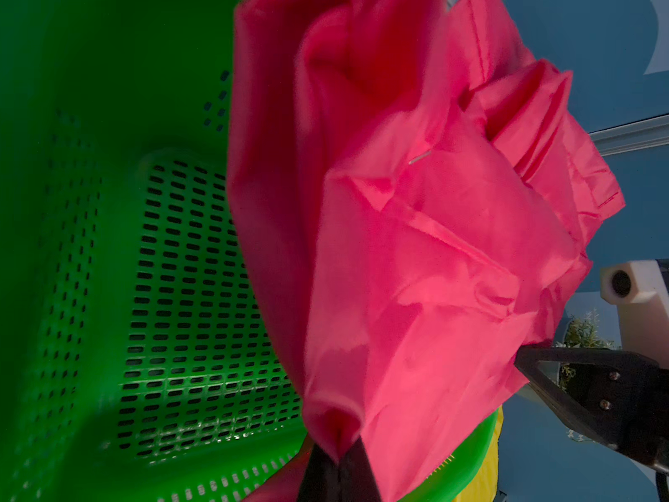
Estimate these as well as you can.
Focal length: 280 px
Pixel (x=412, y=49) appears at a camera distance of 0.076m.
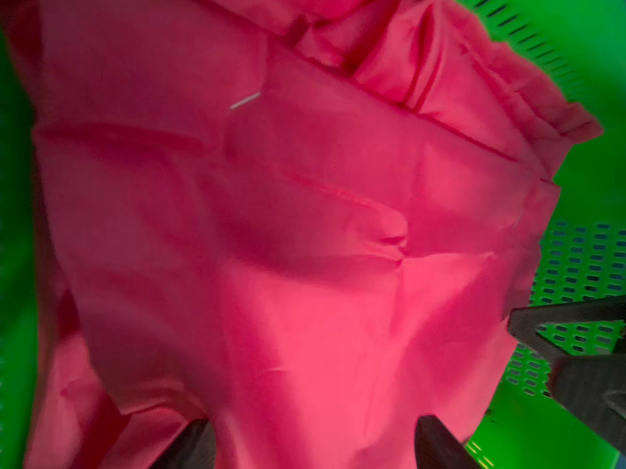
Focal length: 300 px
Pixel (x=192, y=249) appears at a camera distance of 0.095m.
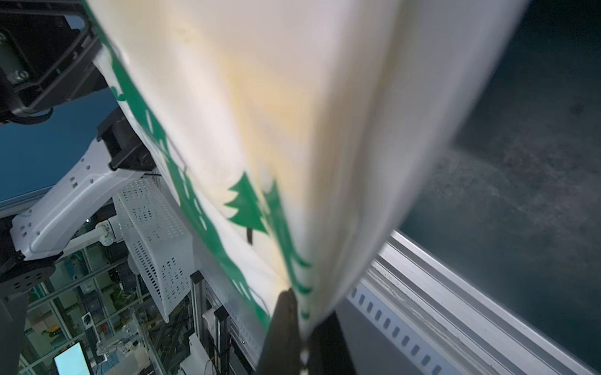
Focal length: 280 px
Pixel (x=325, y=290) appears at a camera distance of 0.084m.
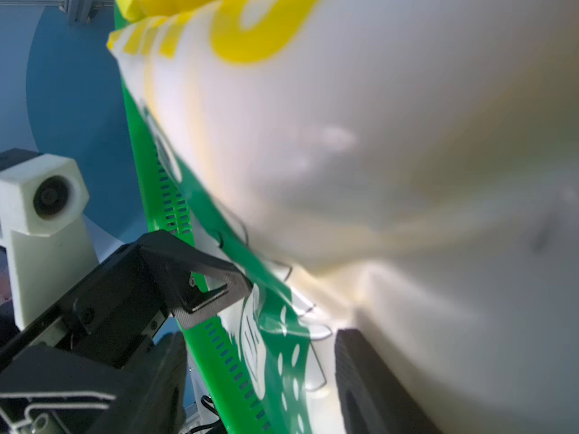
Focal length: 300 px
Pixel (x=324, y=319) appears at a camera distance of 0.109m.
